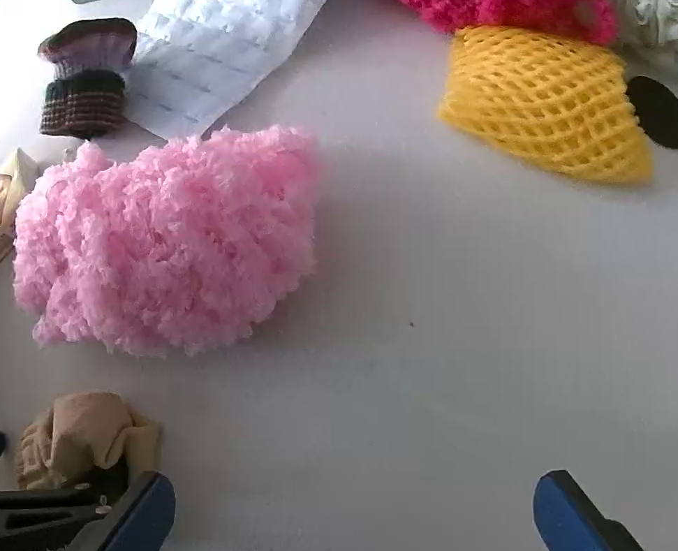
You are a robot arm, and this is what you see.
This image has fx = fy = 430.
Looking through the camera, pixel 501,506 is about 6 inches away.
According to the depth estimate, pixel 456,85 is 8 inches from the camera.
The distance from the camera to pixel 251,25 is 9 inches.
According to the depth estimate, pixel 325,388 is 7 inches from the camera.
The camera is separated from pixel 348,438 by 7 inches.
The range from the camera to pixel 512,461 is 6 inches.
